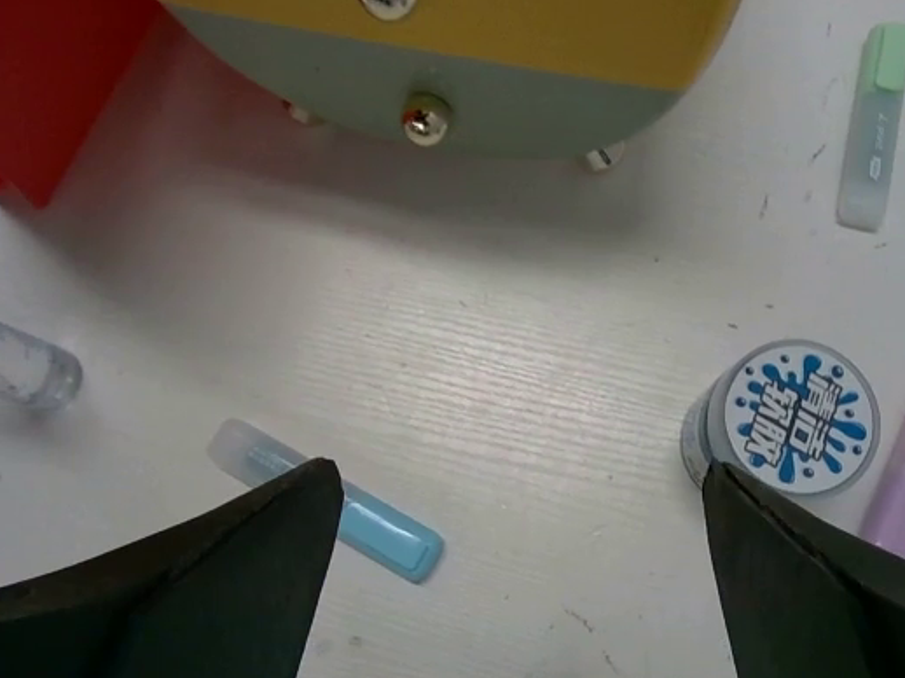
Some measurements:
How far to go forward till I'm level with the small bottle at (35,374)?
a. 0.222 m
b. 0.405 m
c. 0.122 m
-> c
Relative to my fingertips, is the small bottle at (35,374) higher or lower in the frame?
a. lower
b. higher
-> b
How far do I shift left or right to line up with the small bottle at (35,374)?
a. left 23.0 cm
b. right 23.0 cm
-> a
